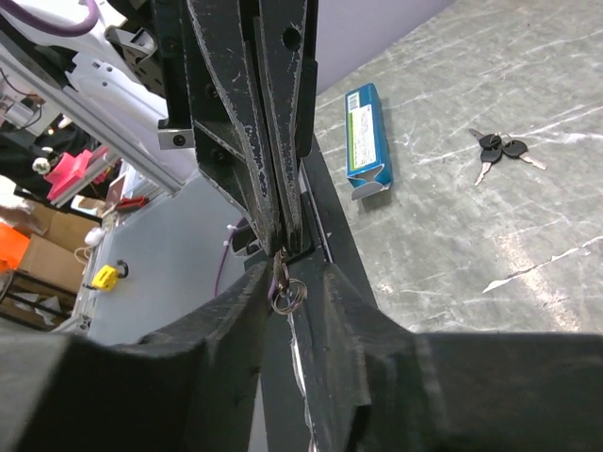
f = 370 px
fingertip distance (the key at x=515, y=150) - 14 inches.
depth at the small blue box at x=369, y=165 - 19 inches.
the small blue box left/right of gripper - Right.
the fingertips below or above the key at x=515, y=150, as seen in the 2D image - Below.
